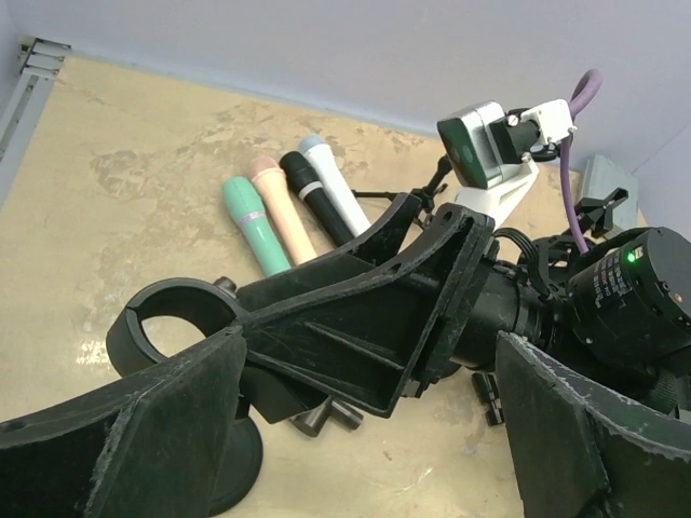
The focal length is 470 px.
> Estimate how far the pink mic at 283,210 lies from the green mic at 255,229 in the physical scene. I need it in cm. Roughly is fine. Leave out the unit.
5
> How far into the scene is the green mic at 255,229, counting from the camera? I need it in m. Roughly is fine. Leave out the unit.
0.60
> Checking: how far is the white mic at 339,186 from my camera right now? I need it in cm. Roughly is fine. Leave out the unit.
68
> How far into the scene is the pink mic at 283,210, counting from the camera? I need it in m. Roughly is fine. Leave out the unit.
0.63
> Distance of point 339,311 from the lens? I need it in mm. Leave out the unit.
203
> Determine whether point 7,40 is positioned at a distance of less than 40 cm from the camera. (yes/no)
no
